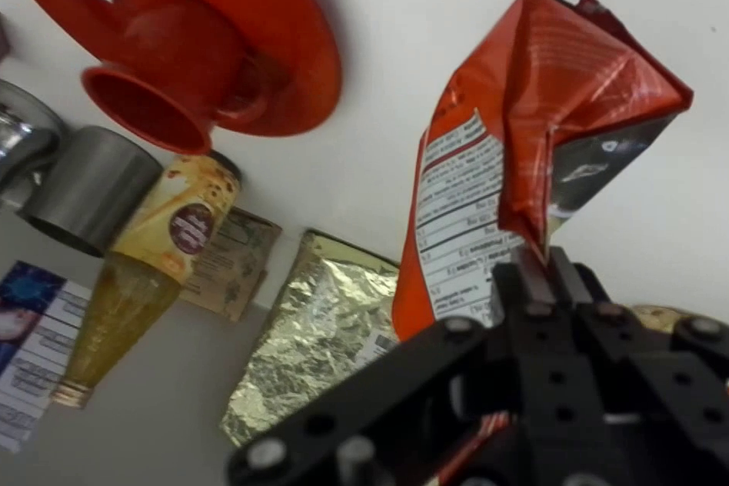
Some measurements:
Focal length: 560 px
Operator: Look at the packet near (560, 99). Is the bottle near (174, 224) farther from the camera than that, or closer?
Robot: farther
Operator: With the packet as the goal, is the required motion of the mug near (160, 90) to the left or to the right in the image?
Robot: right
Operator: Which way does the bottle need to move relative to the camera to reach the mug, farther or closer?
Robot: closer
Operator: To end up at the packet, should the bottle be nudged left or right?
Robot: right
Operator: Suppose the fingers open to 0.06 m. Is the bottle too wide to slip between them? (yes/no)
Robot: Yes
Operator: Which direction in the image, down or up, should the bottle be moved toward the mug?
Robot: up
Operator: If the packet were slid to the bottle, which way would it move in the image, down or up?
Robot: down
